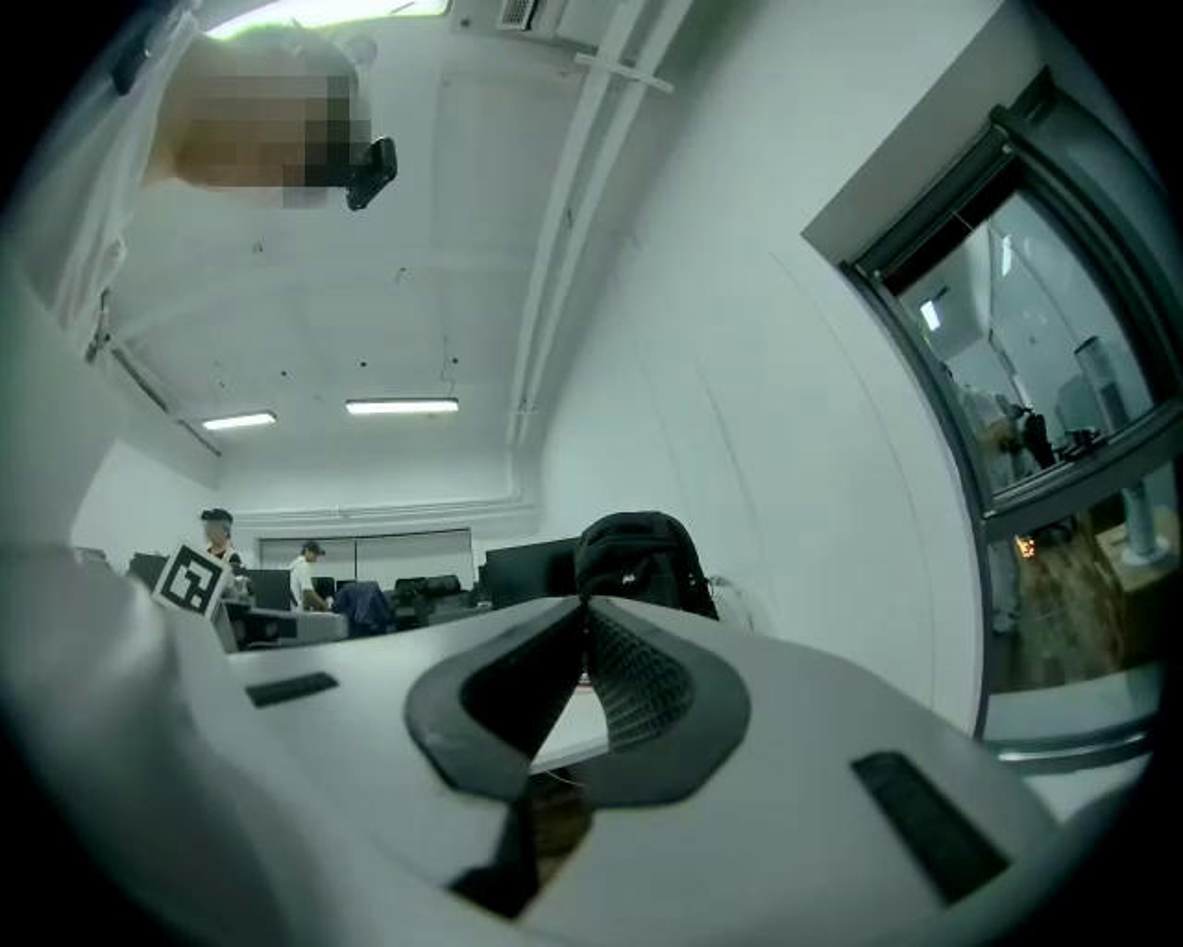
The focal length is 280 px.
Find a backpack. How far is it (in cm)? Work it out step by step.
Position in the image: (638, 557)
Endpoints: (575, 552), (699, 566)
Size in pixels = sqrt((699 - 575)^2 + (566 - 552)^2) = 125 px
Physical size: about 29.7 cm
Distance = focal length * physical size / size in pixels = 280 * 29.7 / 125 = 66.5 cm
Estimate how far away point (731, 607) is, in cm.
84.9
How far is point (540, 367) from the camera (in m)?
2.43
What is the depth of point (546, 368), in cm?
270.4
